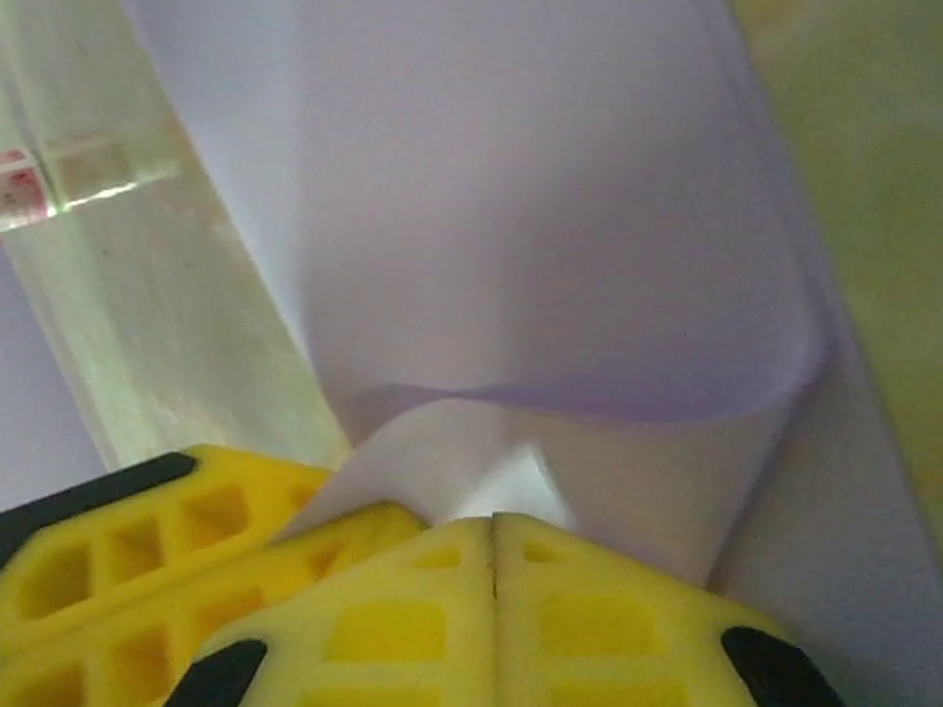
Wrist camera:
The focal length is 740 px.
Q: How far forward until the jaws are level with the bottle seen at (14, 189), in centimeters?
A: 19.7 centimeters
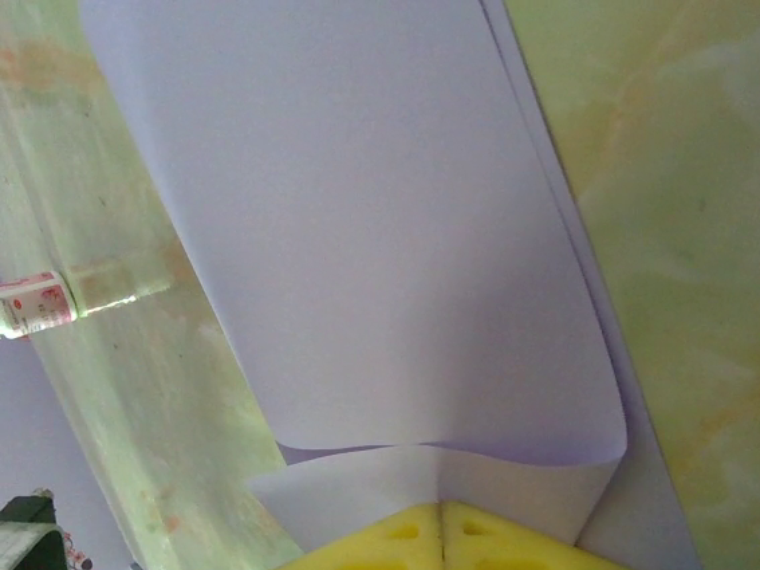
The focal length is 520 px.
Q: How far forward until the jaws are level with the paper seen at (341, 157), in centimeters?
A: 1.3 centimeters
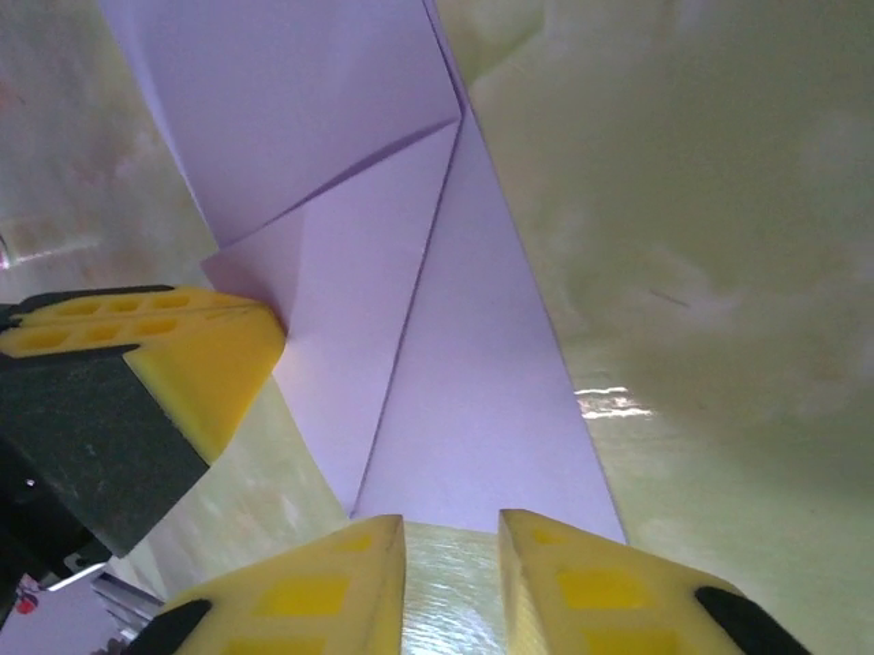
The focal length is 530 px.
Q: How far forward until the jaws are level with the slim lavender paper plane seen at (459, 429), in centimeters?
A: 4.3 centimeters
